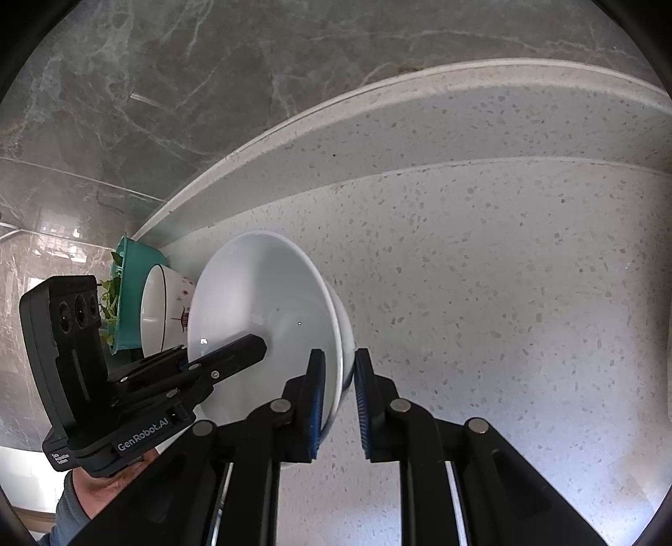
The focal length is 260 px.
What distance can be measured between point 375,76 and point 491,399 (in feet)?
0.555

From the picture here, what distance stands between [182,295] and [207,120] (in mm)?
162

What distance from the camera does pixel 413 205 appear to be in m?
0.142

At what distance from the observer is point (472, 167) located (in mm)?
122

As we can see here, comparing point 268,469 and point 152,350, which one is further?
point 152,350

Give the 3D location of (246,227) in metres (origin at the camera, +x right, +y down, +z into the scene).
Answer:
(-0.086, -0.061, 0.231)

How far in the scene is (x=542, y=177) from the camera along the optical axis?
0.098m

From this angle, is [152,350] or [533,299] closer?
[533,299]

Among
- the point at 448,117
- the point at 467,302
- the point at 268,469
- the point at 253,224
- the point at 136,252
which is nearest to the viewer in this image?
the point at 268,469

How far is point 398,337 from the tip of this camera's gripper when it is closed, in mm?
36

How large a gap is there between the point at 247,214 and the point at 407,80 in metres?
0.190

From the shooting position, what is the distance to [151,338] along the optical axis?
0.243 metres

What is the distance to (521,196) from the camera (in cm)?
10.6

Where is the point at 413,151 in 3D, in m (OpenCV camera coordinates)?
(0.044, -0.080, 0.127)

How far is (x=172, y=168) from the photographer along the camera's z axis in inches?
6.76

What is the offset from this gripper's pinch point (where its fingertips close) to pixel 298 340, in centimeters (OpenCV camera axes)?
(-2.5, -0.6, 2.8)

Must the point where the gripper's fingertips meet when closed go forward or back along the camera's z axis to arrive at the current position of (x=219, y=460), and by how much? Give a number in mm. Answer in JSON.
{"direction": "back", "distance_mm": 72}

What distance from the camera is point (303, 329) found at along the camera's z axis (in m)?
0.155

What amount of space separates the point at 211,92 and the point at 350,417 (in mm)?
210

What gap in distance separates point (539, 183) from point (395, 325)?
118 mm

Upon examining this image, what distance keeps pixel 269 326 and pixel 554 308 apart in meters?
0.168

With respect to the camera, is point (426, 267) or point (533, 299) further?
point (426, 267)

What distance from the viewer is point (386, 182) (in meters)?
0.153

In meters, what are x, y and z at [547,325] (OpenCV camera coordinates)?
(0.104, 0.017, 0.094)

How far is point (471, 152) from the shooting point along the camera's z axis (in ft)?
0.377

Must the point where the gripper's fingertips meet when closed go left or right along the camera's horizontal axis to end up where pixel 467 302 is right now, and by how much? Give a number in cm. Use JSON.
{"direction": "right", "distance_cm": 6.6}

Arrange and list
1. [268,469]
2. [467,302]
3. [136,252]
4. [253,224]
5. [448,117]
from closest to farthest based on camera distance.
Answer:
1. [268,469]
2. [448,117]
3. [467,302]
4. [253,224]
5. [136,252]
